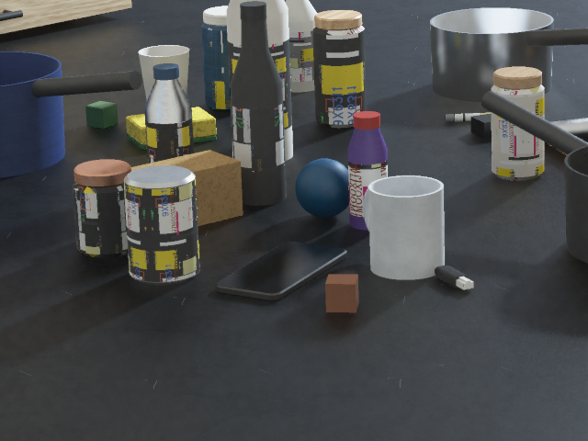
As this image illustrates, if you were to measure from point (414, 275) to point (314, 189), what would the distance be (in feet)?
0.73

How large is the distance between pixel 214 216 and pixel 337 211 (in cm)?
13.9

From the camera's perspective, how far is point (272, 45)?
254.6 centimetres

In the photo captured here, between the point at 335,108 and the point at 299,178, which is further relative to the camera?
the point at 335,108

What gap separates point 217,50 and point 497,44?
1.234 feet

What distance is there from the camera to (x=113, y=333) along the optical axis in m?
2.04

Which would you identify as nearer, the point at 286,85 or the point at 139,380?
the point at 139,380

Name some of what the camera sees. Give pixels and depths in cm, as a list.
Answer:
- jar (339, 67): 270.8 cm
- can (162, 224): 214.5 cm

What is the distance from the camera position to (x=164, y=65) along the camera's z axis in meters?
2.44

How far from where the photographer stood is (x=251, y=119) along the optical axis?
2393mm

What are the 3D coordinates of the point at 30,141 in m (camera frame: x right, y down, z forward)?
(-0.324, -0.098, 2.577)

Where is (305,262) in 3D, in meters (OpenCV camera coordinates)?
(0.012, 0.044, 2.198)

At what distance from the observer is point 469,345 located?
197.4 cm

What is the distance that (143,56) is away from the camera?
2773 millimetres

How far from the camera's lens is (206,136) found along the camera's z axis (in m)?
2.70

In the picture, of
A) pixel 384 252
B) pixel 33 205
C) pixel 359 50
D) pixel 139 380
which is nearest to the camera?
pixel 139 380

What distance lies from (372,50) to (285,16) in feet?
2.04

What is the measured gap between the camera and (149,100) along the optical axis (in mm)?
2442
